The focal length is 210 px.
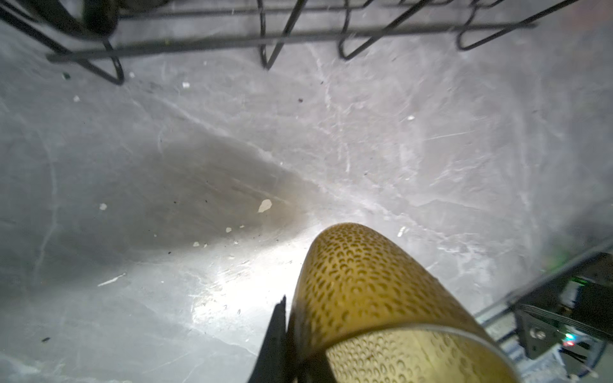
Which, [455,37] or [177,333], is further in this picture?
[455,37]

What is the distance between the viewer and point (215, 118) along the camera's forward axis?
17.6 centimetres

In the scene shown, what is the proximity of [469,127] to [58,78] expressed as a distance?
0.38 m

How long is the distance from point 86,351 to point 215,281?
98mm

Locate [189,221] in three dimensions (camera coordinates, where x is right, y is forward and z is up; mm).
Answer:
(-84, 173, -21)

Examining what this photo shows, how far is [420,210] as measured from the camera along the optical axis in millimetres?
233

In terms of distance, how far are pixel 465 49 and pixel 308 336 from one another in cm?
32.6

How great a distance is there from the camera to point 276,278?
192 millimetres

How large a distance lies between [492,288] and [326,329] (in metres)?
0.32

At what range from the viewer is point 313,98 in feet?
0.65

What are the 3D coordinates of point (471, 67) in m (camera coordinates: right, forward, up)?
(0.205, 0.246, 0.137)

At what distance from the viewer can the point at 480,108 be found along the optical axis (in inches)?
9.91

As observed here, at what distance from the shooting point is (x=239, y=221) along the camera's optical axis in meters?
0.18

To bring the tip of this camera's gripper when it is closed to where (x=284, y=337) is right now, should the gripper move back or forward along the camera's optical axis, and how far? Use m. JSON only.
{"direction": "back", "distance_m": 0.020}

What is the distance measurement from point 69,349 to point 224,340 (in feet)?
0.35

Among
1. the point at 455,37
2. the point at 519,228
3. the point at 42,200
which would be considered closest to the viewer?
the point at 42,200

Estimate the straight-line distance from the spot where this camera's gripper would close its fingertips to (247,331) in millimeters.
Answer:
118

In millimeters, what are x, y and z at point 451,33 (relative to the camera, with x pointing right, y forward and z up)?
(176, 237, 167)

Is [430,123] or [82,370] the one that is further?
[430,123]

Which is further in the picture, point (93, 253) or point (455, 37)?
point (455, 37)

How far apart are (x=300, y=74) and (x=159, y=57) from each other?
11.3 cm

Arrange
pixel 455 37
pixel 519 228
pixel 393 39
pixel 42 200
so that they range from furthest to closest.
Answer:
pixel 519 228, pixel 455 37, pixel 393 39, pixel 42 200

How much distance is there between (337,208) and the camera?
206mm

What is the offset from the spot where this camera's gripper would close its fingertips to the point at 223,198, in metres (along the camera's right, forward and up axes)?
(-0.058, 0.085, 0.047)

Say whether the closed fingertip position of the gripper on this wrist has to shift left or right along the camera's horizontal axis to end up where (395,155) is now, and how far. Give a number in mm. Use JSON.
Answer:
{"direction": "right", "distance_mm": 106}

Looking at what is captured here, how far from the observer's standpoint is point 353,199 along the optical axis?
0.691 feet

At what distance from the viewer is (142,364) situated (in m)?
0.17
